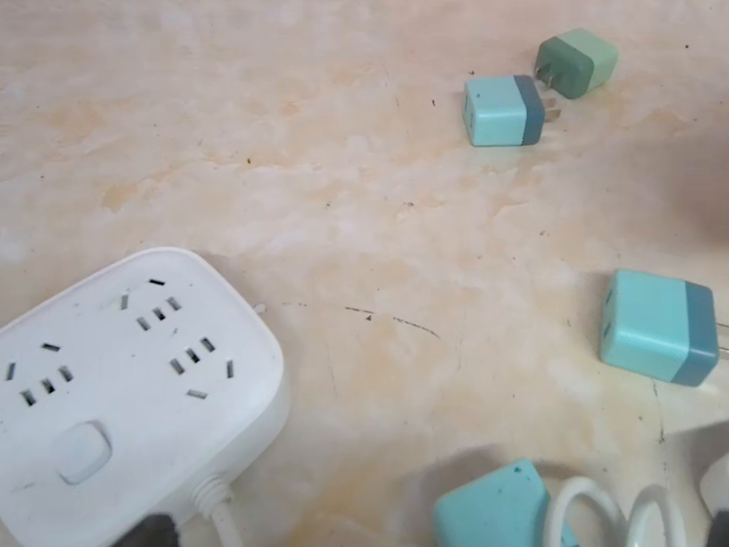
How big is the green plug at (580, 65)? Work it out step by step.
True span: about 5.1 cm
Edge pixels: (544, 42), (605, 81)
Span in the image = sqrt((605 - 544)^2 + (81 - 42)^2) = 72 px
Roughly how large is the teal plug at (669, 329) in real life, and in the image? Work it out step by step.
True span: about 4.9 cm
Edge pixels: (603, 317), (718, 339)
Span in the image = sqrt((718 - 603)^2 + (339 - 317)^2) = 117 px
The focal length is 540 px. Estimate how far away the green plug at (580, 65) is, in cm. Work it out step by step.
Depth = focal length * true span / span in the image = 540 * 5.1 / 72 = 38.2 cm
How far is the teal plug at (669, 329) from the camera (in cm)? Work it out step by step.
Depth = focal length * true span / span in the image = 540 * 4.9 / 117 = 22.6 cm
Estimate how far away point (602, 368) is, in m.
0.252
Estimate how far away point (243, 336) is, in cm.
21.3
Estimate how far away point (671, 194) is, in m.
0.330
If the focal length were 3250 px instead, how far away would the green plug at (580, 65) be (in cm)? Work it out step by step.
Depth = focal length * true span / span in the image = 3250 * 5.1 / 72 = 230.2 cm
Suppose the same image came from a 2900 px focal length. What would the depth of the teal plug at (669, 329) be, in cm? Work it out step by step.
Depth = focal length * true span / span in the image = 2900 * 4.9 / 117 = 121.5 cm
